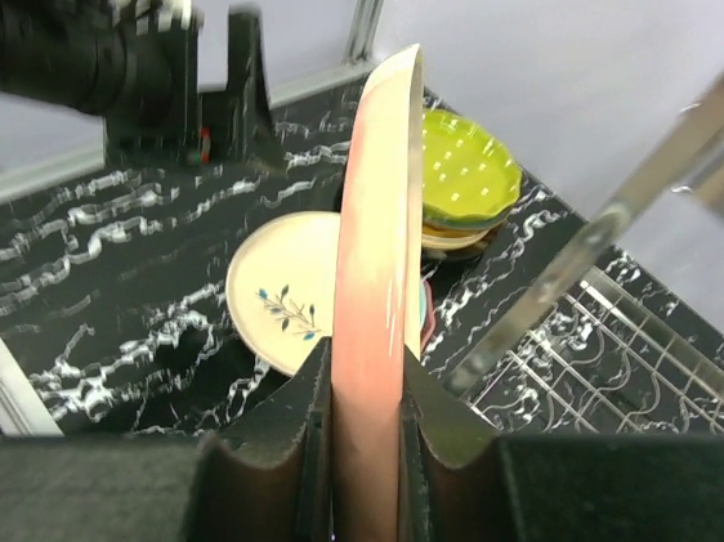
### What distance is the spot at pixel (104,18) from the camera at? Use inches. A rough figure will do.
11 in.

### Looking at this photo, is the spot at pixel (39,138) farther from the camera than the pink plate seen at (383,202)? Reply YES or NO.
YES

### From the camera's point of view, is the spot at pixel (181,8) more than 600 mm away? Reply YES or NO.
NO

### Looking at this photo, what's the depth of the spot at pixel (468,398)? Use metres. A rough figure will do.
It's 0.54 m away.

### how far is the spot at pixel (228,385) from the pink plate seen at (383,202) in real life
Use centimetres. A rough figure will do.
42 cm or so.

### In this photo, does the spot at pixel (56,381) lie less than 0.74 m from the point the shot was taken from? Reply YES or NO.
YES

